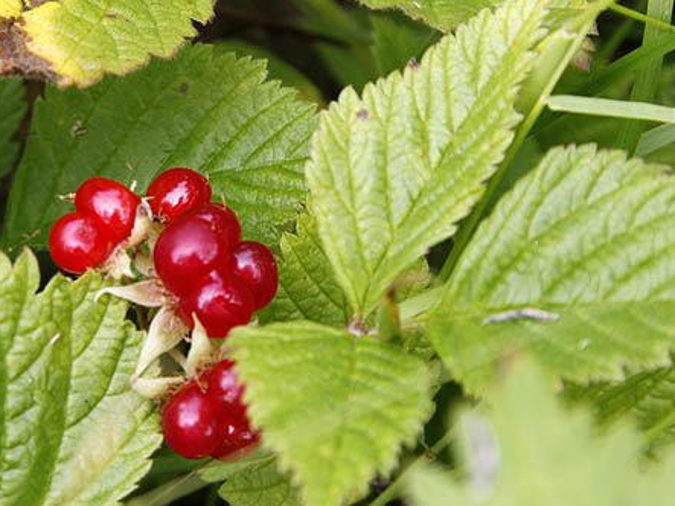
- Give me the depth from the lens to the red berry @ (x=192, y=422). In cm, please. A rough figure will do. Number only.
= 20
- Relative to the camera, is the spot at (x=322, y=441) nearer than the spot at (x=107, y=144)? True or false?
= True
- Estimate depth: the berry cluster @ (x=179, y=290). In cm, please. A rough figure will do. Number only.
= 20
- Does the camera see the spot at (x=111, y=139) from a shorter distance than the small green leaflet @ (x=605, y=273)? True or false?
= False
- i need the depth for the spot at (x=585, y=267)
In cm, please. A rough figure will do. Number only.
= 20
